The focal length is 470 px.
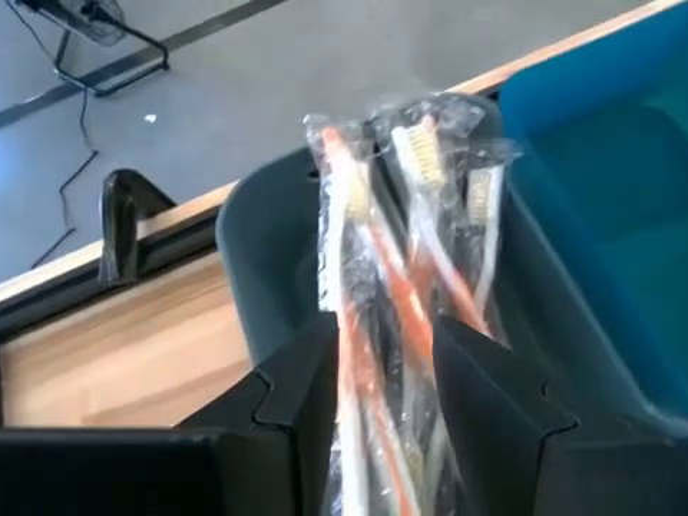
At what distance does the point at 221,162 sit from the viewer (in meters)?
1.387

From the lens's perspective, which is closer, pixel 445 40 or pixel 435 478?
pixel 435 478

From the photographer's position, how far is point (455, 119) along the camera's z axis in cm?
21.3

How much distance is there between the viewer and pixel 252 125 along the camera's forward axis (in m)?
1.420

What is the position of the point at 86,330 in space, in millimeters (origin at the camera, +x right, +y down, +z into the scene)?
(-165, 46, 295)

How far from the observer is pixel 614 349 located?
196mm

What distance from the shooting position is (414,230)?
0.207 metres

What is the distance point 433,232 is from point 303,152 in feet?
0.244

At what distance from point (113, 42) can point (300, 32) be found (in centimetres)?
61.3

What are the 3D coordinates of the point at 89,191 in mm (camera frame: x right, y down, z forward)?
(-785, -205, 1425)

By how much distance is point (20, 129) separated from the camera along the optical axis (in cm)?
156.8

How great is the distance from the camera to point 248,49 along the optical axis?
1537 millimetres

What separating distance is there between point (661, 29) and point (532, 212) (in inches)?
4.81

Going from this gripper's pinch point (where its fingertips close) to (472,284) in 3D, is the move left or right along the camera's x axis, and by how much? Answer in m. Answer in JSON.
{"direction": "right", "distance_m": 0.050}

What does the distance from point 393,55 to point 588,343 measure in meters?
1.403

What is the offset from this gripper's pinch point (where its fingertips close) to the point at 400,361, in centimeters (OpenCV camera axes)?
(1.5, 2.6, 9.7)

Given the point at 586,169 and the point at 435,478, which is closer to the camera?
the point at 435,478

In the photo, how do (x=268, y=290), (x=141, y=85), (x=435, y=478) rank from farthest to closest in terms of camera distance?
(x=141, y=85), (x=268, y=290), (x=435, y=478)

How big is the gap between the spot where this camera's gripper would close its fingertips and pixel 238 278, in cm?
11.5

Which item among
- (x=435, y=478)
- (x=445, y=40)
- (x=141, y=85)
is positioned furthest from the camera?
(x=141, y=85)

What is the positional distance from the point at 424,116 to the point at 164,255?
180 mm

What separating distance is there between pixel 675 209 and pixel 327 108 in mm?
1243

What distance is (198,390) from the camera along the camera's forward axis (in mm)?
271

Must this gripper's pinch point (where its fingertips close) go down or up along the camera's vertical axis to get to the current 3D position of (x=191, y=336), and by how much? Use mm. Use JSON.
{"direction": "down", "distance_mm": 28}

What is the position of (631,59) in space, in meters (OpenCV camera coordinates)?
(0.157, -0.108, 0.252)

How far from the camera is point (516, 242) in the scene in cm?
23.6

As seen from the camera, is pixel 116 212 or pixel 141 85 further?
pixel 141 85
